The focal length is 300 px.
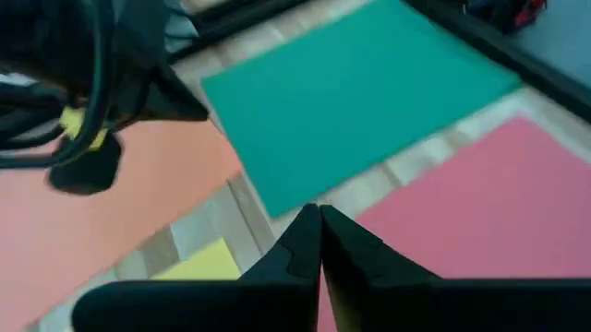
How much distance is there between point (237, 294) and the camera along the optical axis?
0.034 metres

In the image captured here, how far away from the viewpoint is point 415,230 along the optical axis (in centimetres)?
26.2

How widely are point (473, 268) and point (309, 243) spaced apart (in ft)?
0.743

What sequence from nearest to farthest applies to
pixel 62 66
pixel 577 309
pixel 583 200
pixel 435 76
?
pixel 577 309, pixel 62 66, pixel 583 200, pixel 435 76

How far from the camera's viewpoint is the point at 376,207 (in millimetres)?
279

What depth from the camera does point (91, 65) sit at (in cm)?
17.9

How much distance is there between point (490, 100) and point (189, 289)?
1.230 ft

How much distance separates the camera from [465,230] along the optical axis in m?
0.255

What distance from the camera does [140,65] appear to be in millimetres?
175

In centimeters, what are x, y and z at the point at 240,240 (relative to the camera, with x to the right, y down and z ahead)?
(-5.1, 6.9, 28.3)

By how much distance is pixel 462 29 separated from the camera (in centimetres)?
36.8

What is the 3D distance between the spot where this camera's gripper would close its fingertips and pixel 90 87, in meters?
0.170

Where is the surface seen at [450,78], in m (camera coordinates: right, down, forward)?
(0.180, -0.102, 0.346)

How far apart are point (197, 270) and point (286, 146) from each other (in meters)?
0.154

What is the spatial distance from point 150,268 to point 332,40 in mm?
354

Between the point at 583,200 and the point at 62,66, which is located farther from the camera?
the point at 583,200

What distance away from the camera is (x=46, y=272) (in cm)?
29.4

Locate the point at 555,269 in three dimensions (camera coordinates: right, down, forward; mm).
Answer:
(201, 79, 229)

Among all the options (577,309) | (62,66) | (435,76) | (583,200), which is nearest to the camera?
(577,309)

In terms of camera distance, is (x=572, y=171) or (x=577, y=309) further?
(x=572, y=171)

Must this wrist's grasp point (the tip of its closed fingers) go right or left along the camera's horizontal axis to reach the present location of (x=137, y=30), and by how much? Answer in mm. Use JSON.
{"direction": "left", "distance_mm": 101}

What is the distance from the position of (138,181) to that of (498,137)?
38.3cm

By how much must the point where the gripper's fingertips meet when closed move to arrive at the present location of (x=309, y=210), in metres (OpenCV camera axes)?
(-0.006, -0.005, -0.013)

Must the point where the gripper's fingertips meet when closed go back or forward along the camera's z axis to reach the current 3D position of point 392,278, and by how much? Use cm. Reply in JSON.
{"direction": "back", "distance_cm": 5.1}

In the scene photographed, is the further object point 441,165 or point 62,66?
point 441,165

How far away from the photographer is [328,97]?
359 millimetres

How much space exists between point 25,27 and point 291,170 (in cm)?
22.3
